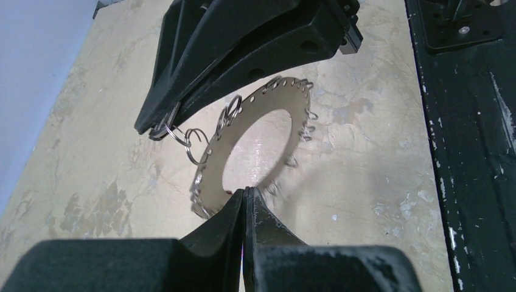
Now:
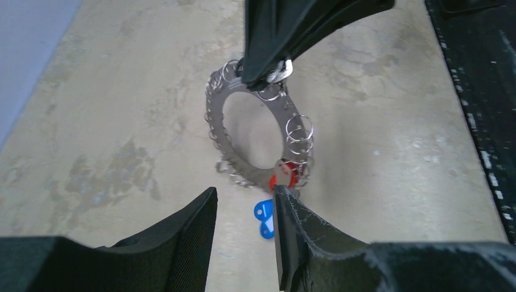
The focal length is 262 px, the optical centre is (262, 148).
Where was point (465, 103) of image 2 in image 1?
[438, 165]
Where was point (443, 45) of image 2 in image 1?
[424, 88]
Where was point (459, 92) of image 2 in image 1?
[433, 149]
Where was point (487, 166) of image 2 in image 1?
[452, 247]
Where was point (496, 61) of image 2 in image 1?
[481, 111]
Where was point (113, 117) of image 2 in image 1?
[102, 155]
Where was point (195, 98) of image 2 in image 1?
[171, 141]
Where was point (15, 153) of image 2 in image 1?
[26, 186]
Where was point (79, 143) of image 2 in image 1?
[74, 181]
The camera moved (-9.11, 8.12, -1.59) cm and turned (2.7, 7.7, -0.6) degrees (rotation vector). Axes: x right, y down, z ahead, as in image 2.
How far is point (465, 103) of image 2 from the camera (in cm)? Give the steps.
In image 1: (438, 165)
Lens distortion: small
Without the rotation = (438, 165) rotated by (-2.7, -7.7, 0.6) degrees = (391, 177)
Shift in x = 391 - 465 = -74 px
Pixels from centre = 391 - 262 = 129 px
Depth = (focal length · move right - pixels from centre · move ahead) / shift = (262 · (-9.11) - 129 · (-1.59)) / (-74) = (-2386.82 - (-205.11)) / (-74) = -2181.71 / (-74) = 29.5 cm
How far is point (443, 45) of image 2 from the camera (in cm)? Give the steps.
In image 1: (424, 88)
Lens distortion: small
Without the rotation = (424, 88) rotated by (-2.7, -7.7, 0.6) degrees = (378, 106)
Shift in x = 378 - 443 = -65 px
Pixels from centre = 378 - 262 = 116 px
Depth = (focal length · move right - pixels from centre · move ahead) / shift = (262 · (-9.11) - 116 · (-1.59)) / (-65) = (-2386.82 - (-184.44)) / (-65) = -2202.38 / (-65) = 33.9 cm
